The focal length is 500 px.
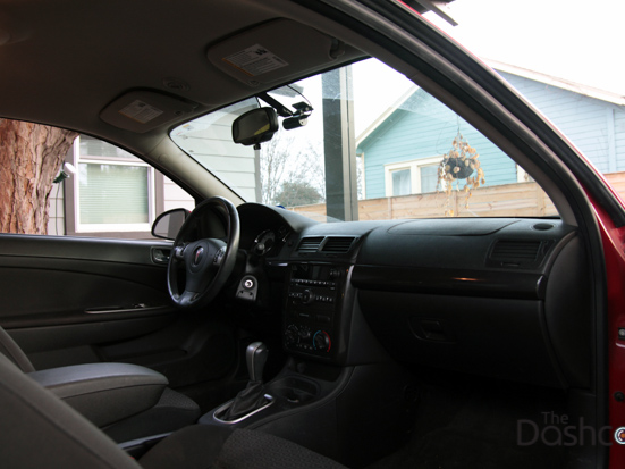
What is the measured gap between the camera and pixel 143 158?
2785 mm

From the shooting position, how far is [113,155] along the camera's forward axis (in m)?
4.34

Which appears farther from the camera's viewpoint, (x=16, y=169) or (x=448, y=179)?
(x=16, y=169)

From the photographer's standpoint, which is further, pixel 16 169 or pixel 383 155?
pixel 16 169

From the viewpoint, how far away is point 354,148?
8.69 ft

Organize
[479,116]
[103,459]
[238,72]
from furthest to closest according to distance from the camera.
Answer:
1. [238,72]
2. [479,116]
3. [103,459]

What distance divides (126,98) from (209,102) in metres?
0.37

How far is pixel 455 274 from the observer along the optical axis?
5.41 feet

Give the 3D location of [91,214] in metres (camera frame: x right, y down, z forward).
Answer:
(-2.00, -0.18, 4.53)

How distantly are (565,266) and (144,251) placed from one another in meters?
2.06

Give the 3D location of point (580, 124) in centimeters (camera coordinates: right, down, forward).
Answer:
(98, -40, 179)

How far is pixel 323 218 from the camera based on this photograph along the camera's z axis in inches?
101

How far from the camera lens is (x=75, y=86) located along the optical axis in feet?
7.05

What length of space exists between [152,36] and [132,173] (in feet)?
9.49

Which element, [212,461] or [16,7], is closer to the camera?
[212,461]

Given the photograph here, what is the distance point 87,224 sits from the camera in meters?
4.53

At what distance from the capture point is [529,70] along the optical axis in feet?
5.90

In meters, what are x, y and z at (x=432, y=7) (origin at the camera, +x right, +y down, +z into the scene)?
(0.51, -0.96, 2.09)

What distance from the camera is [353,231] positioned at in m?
2.14

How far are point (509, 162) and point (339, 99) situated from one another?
102cm

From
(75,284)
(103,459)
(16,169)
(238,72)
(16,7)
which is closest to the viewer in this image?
(103,459)

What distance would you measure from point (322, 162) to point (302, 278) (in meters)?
0.94

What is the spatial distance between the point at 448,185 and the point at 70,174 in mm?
3439
